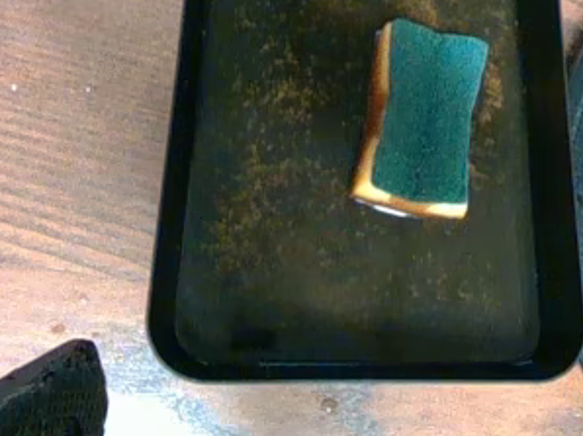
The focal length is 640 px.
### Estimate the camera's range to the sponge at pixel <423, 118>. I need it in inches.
The z-distance from the camera to the sponge at pixel <423, 118> is 11.9 inches.

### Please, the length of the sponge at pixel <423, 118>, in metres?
Physically, the sponge at pixel <423, 118> is about 0.092 metres in length.

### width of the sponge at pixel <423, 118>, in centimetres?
Edge to edge, the sponge at pixel <423, 118> spans 5.1 centimetres.

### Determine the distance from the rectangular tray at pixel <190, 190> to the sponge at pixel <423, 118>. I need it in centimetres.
Measured point to point, the rectangular tray at pixel <190, 190> and the sponge at pixel <423, 118> are 11.4 centimetres apart.

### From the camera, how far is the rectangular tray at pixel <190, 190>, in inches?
Measured from the camera, the rectangular tray at pixel <190, 190> is 11.6 inches away.

